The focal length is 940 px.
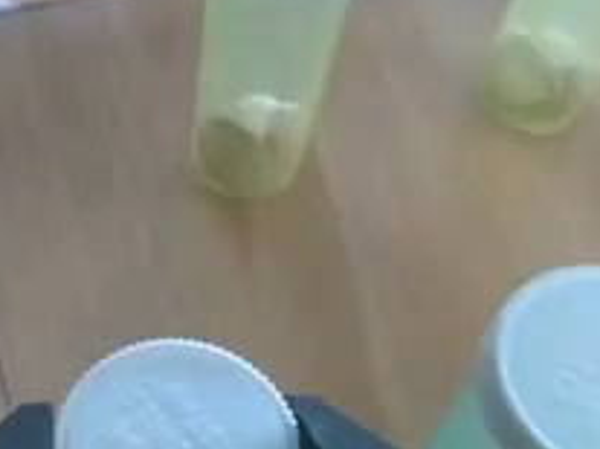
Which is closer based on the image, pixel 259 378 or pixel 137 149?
pixel 259 378

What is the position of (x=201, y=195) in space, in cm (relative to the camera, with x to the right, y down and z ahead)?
(-2.0, -0.6, 18.5)

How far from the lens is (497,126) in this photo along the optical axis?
207mm

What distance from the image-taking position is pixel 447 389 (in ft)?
0.564

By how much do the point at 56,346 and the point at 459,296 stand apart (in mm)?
74

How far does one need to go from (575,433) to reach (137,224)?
0.099 metres

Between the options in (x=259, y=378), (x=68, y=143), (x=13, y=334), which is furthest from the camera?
(x=68, y=143)

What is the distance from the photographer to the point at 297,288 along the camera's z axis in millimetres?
178

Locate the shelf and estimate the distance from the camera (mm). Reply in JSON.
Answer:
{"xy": [97, 192], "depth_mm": 182}

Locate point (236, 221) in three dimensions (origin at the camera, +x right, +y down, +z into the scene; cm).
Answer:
(-1.3, 0.0, 18.3)

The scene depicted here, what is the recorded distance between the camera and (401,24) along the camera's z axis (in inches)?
8.61

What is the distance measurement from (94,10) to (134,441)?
13.8 centimetres

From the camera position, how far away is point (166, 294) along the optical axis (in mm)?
172

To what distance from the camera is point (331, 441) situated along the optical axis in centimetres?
9.4

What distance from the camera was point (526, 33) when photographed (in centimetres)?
19.8

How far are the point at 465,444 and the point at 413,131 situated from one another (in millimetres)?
91

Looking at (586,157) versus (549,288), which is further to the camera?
(586,157)

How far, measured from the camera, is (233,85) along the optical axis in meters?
0.166
